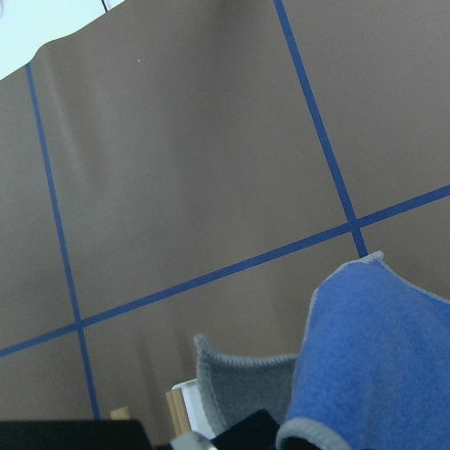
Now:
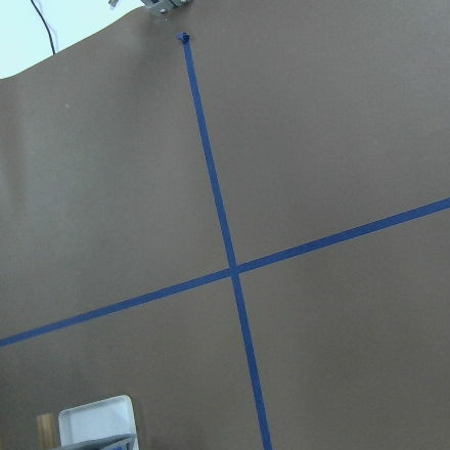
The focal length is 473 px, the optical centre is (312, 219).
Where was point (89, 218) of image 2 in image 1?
[178, 180]
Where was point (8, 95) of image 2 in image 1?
[69, 54]
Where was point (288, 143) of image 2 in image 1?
[406, 77]
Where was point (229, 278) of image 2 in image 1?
[349, 234]
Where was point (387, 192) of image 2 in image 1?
out of view
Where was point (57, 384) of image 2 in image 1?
[163, 357]
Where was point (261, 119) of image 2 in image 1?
[370, 52]
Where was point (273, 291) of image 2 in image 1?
[403, 244]
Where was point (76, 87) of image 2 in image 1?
[146, 38]
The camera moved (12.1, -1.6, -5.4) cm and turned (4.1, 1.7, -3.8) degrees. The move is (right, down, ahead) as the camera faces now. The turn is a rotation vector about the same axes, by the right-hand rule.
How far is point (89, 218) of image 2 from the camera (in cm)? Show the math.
Same point in image 1: (178, 180)
Lens distortion: small
Without the rotation = (178, 180) rotated by (-4.1, -1.7, 3.8) degrees = (165, 204)
Disparity in x = 165 - 89 = 76 px
Pixels from centre = 165 - 312 = -147 px
Depth = (focal length × move right - pixels from centre × move ahead) / disparity = (473 × 12.1 - (-147) × (-5.4)) / 76 = (5723.3 - 793.8) / 76 = 4929.5 / 76 = 64.9 cm
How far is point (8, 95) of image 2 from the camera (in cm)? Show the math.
Same point in image 1: (69, 54)
Lens distortion: small
Without the rotation = (69, 54) rotated by (-4.1, -1.7, 3.8) degrees = (67, 73)
Disparity in x = 67 - 8 = 59 px
Pixels from centre = 67 - 312 = -245 px
Depth = (focal length × move right - pixels from centre × move ahead) / disparity = (473 × 12.1 - (-245) × (-5.4)) / 59 = (5723.3 - 1323) / 59 = 4400.3 / 59 = 74.6 cm
